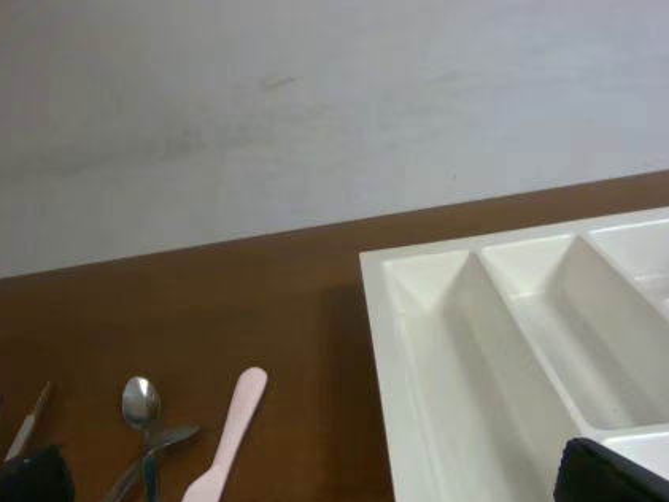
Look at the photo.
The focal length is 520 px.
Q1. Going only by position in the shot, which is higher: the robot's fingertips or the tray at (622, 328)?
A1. The tray at (622, 328)

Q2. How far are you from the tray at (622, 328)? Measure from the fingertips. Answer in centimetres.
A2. Approx. 31.9 cm

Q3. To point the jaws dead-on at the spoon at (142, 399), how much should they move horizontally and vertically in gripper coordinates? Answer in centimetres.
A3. 12.6 cm left, 16.2 cm down

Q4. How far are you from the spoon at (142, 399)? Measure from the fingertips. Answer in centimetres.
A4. Approx. 30.5 cm

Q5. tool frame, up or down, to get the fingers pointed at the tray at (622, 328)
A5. Down

